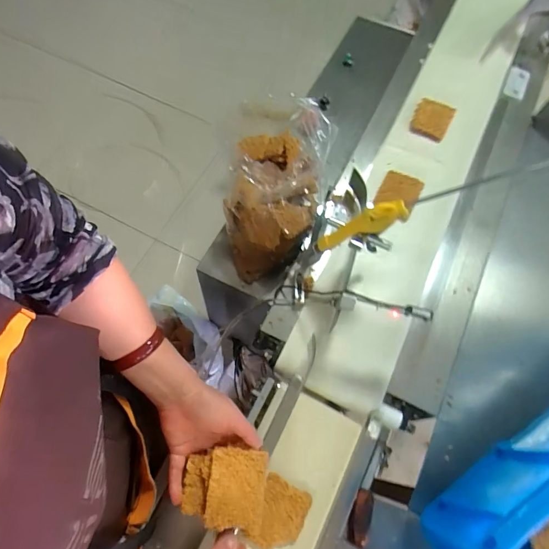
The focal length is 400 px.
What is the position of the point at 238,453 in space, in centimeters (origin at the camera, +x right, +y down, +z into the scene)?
(-4.3, 21.4, 46.3)

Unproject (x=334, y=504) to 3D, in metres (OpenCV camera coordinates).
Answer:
(0.079, 0.306, 0.522)

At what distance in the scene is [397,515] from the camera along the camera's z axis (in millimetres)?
552

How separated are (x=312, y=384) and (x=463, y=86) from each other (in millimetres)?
704

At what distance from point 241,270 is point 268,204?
0.16 m

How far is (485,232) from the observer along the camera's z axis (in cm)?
77.1

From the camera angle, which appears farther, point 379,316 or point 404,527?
point 379,316

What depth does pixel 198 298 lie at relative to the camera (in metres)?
1.45

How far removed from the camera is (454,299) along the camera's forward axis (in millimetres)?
671

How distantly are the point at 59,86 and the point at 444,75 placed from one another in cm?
132.2

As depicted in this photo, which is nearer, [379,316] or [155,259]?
[379,316]

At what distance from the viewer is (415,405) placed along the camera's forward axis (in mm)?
596

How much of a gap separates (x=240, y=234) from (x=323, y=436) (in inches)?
14.82

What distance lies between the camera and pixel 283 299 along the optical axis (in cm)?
64.5

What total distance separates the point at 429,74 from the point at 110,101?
110.2 centimetres

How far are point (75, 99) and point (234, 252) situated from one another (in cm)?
114.4

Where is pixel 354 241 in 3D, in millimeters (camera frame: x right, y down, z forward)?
(113, -47, 578)

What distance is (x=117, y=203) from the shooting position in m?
1.68

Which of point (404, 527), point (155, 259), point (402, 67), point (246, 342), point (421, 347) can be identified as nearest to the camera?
point (404, 527)

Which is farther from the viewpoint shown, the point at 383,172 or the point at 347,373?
the point at 383,172

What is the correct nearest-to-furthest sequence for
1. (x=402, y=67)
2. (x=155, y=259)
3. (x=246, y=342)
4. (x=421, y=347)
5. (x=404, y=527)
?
(x=404, y=527), (x=421, y=347), (x=402, y=67), (x=246, y=342), (x=155, y=259)

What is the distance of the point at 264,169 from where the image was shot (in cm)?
64.5

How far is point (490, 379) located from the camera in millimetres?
815
